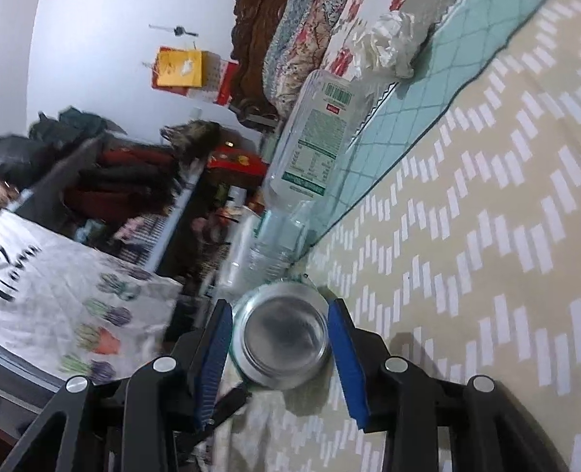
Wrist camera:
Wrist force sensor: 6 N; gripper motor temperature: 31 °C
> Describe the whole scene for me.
A dark two-fingered gripper is at a clear, empty-looking plastic bottle lying on a patterned cloth surface. A crumpled white item lies farther along the cloth. Beyond the edge, a cluttered room is visible at a tilt, with patterned fabric and various items in the background.
> what depth is the surface at (x=154, y=375) at
about 6.9cm
> From this vantage point, how far off is the crumpled paper ball at (x=391, y=43)?
about 16.9cm
> Looking at this photo, is the surface at (x=113, y=395) or the surface at (x=346, y=226) farther from where the picture was taken?
the surface at (x=346, y=226)
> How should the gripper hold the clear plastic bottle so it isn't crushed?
Gently, with light pressure
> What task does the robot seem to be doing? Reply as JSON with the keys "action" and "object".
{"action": "grasping or moving", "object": "clear plastic bottle"}
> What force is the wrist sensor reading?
The wrist force sensor reads 6 N.
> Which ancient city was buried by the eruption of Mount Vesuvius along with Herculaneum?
Pompeii
